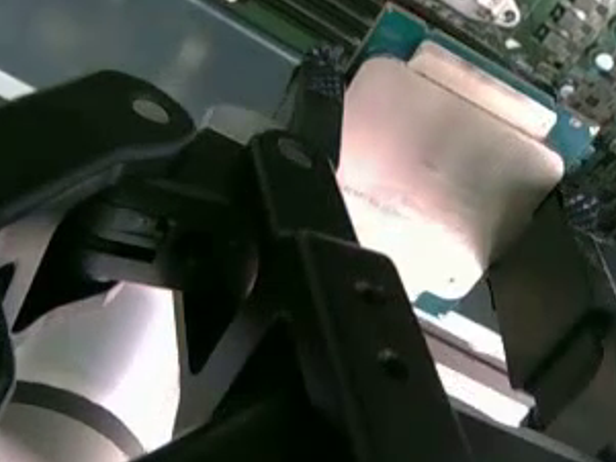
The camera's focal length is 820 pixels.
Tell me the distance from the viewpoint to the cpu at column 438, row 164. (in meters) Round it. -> 0.14 meters.
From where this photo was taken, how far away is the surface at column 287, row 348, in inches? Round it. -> About 3 inches.
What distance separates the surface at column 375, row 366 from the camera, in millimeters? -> About 77 millimeters from the camera.
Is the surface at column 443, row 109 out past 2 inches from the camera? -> yes
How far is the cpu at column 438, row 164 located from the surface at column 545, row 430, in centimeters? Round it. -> 5 centimeters
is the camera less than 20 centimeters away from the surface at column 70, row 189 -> yes
